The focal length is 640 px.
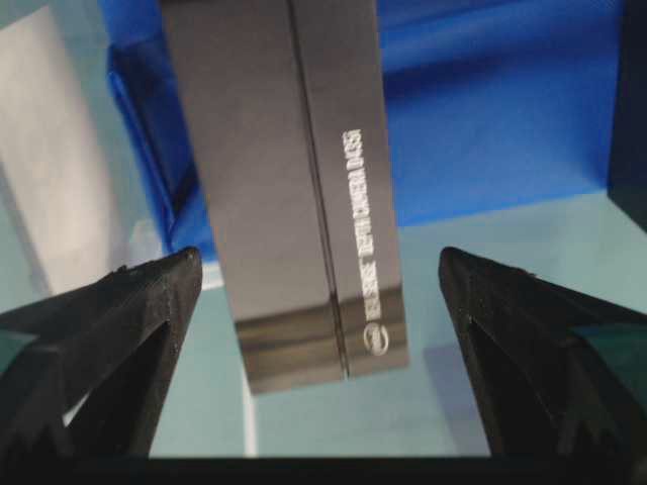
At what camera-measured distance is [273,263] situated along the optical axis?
0.612ft

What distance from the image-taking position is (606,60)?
0.866ft

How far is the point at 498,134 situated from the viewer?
10.89 inches

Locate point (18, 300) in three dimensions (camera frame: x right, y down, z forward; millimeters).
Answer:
(-149, 32, 325)

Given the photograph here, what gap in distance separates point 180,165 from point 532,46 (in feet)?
0.494

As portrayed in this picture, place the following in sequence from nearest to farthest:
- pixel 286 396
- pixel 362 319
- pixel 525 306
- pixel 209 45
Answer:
pixel 525 306
pixel 209 45
pixel 362 319
pixel 286 396

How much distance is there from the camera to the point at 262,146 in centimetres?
17.0

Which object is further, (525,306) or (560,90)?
(560,90)

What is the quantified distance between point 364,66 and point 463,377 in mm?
261

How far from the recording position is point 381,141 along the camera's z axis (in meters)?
0.174

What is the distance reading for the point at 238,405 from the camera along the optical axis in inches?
14.57

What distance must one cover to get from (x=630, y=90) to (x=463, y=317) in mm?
168

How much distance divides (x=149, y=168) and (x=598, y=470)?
200 millimetres

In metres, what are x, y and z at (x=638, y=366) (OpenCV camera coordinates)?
(0.046, 0.018, 0.090)

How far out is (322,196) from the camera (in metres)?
0.179

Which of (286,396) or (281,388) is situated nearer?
(281,388)

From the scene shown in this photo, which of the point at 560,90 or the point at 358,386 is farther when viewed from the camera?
the point at 358,386

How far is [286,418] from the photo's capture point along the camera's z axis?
0.378m

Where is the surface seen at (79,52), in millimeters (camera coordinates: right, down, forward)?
(-75, -60, 207)

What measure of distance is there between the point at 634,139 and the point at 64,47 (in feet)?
0.718

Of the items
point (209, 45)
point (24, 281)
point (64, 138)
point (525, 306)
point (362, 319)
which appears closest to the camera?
point (525, 306)

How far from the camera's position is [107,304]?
0.116m

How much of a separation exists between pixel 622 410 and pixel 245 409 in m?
0.310
